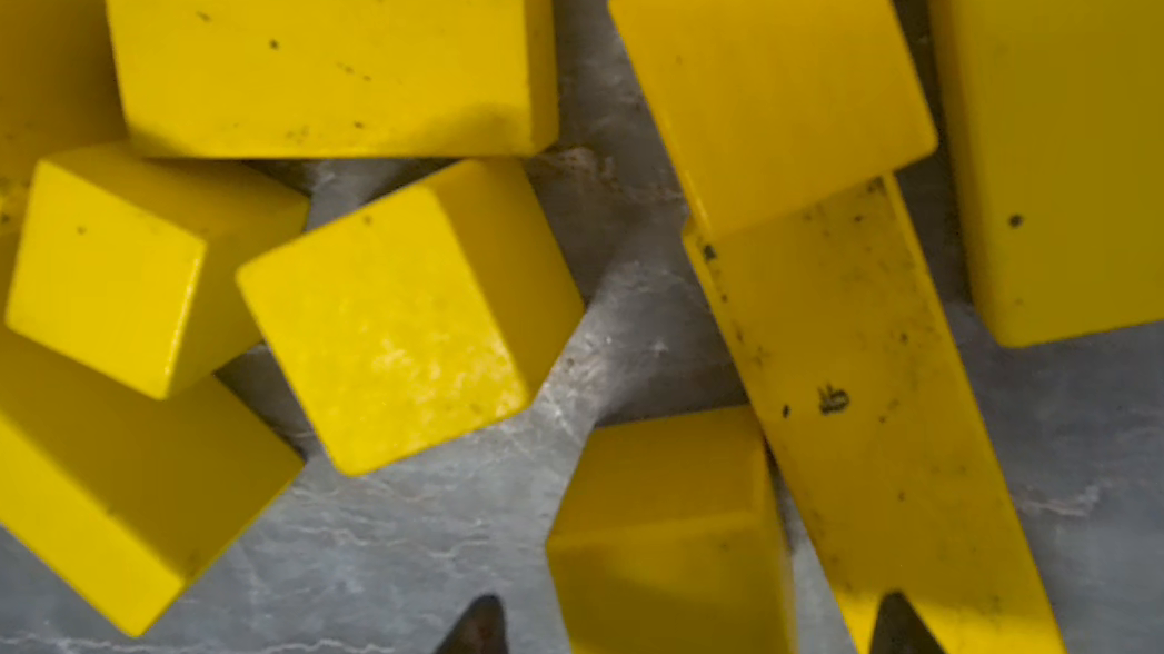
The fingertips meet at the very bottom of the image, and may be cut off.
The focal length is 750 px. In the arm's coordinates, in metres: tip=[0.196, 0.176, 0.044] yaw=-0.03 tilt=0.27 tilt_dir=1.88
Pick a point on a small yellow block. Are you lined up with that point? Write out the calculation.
Small yellow block: at (673, 571)
Where the gripper would land: (689, 613)
Error right in the picture ≈ -0.002 m
Error up in the picture ≈ 0.006 m
Picture right, in the arm's axes = (cos(yaw), sin(yaw)) = (cos(-0.03), sin(-0.03)) = (1.000, -0.030)
Picture up, in the arm's axes = (-sin(yaw), cos(yaw)) = (0.030, 1.000)
Move = error right · picture right + error up · picture up = -0.002 · (1.000, -0.030) + 0.006 · (0.030, 1.000) = (-0.002, 0.006) m
Goal = tip + move = (0.196, 0.176) + (-0.002, 0.006) = (0.194, 0.182) m
Length of the move = √((-0.002)² + 0.006²) = 0.006 m
Lined up (within 0.02 m)? 0.006 < 0.02, so yes
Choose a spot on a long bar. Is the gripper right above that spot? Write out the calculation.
Long bar: at (881, 425)
Where the gripper would land: (689, 613)
Error right in the picture ≈ 0.026 m
Error up in the picture ≈ 0.020 m
Picture right, in the arm's axes = (cos(yaw), sin(yaw)) = (cos(-0.03), sin(-0.03)) = (1.000, -0.030)
Picture up, in the arm's axes = (-sin(yaw), cos(yaw)) = (0.030, 1.000)
Move = error right · picture right + error up · picture up = 0.026 · (1.000, -0.030) + 0.020 · (0.030, 1.000) = (0.027, 0.019) m
Goal = tip + move = (0.196, 0.176) + (0.027, 0.019) = (0.223, 0.195) m
Length of the move = √(0.027² + 0.019²) = 0.033 m
Lined up (within 0.02 m)? 0.033 ≥ 0.02, so no
